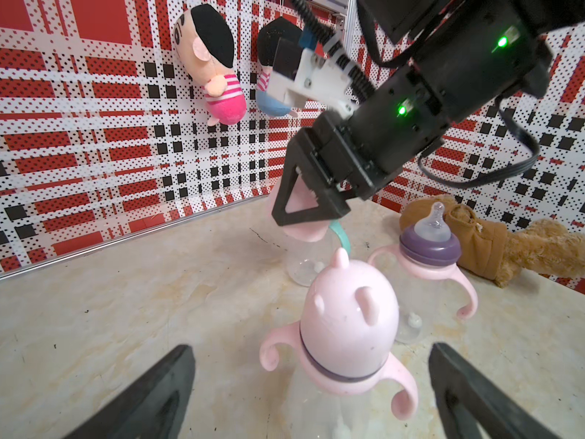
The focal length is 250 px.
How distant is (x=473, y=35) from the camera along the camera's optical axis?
128 mm

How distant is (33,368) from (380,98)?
431mm

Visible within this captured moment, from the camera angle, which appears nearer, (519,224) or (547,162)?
(547,162)

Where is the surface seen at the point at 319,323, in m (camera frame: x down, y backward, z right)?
(0.062, -0.157, 0.018)

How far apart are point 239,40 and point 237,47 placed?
0.047 ft

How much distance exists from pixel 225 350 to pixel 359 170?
0.873 feet

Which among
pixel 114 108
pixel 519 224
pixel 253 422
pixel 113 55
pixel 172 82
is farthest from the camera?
pixel 519 224

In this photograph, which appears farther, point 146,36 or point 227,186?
point 227,186

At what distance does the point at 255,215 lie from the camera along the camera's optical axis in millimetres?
612

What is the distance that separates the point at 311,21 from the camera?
0.192 meters

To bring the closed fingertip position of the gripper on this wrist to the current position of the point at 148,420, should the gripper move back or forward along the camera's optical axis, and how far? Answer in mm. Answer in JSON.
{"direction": "back", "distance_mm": 21}

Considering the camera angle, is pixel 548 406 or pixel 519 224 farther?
pixel 519 224

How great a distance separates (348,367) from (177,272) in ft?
1.160

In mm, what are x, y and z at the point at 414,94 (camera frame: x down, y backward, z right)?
(-75, -151, 78)

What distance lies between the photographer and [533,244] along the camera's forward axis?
0.387 meters

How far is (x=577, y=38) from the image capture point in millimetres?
404

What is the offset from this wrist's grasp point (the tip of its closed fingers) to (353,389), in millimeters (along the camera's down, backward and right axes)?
(59, -72, 35)

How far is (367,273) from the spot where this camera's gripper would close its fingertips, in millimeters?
80

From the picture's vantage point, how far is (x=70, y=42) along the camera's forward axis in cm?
38.3

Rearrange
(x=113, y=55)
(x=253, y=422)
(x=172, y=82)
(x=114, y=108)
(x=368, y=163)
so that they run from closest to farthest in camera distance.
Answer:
(x=368, y=163) → (x=253, y=422) → (x=113, y=55) → (x=114, y=108) → (x=172, y=82)

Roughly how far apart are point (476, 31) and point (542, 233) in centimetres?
49.6

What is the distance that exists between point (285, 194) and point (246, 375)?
0.672 feet

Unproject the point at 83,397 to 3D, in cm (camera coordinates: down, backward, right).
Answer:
(16.8, -26.7, -21.1)

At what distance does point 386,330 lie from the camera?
5.75 inches

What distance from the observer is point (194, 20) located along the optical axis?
389 millimetres

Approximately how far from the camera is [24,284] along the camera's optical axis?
15.40 inches

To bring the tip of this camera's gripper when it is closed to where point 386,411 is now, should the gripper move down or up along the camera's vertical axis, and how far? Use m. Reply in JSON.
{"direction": "down", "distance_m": 0.140}
